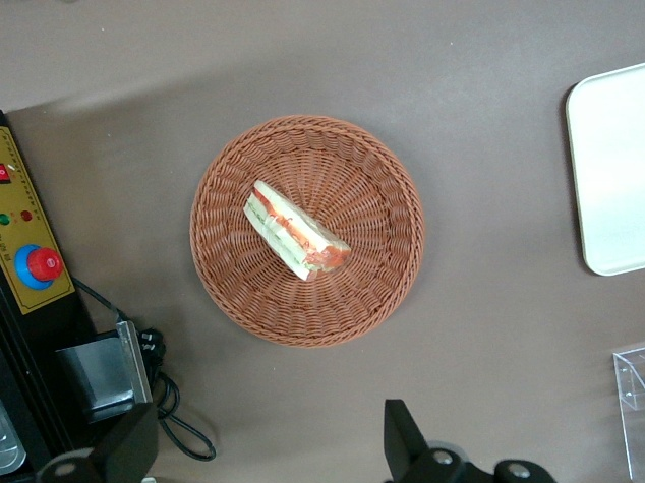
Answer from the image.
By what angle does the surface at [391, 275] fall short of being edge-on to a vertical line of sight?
Approximately 30°
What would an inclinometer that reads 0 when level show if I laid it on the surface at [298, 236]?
Approximately 41°
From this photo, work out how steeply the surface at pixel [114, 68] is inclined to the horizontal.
Approximately 0°
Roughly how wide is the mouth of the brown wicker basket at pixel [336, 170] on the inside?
Approximately 27.4cm
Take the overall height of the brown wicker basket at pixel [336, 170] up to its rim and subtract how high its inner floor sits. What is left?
Approximately 4.1cm
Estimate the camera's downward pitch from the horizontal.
Approximately 79°
